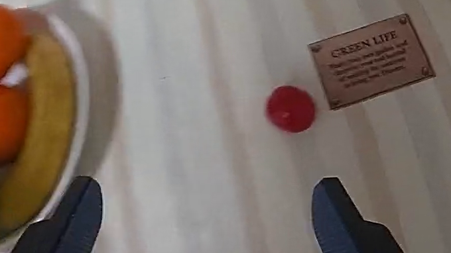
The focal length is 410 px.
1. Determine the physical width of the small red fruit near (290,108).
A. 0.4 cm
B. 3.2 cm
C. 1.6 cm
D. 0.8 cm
B.
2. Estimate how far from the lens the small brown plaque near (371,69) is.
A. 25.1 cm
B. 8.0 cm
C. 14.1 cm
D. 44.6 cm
A.
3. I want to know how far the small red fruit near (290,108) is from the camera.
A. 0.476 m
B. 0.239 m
B.
